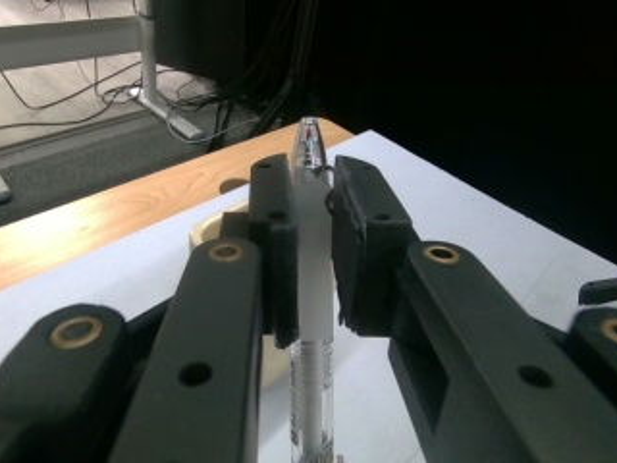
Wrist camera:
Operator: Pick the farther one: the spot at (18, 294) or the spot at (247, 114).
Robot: The spot at (247, 114)
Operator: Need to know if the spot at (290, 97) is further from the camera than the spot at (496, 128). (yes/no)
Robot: Yes
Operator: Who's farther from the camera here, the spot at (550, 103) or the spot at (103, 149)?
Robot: The spot at (103, 149)
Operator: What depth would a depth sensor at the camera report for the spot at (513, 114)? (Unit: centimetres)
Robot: Approx. 114.9 centimeters
